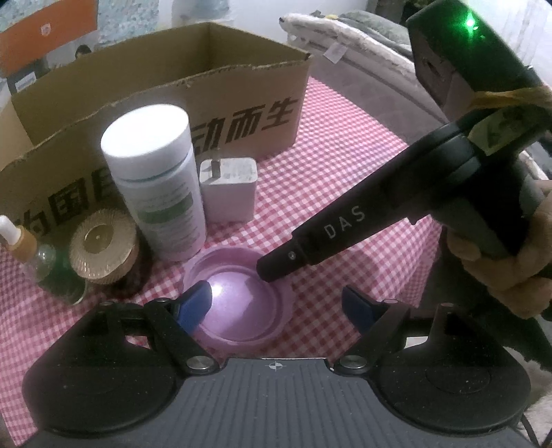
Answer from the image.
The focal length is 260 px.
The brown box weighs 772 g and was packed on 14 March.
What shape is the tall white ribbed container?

Roughly a cylinder

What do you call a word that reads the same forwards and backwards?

A palindrome

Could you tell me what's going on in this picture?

A hand holds a black device on the right, near a white ribbed container, a pale purple round item and a brown box on a red-and-white checked cloth, with black gripper fingers at the bottom.

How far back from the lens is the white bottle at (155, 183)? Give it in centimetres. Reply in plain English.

The white bottle at (155, 183) appears at a camera distance of 12.4 cm.

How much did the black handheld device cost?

Can't tell from the photo

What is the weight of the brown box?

The brown box weighs 772 g.

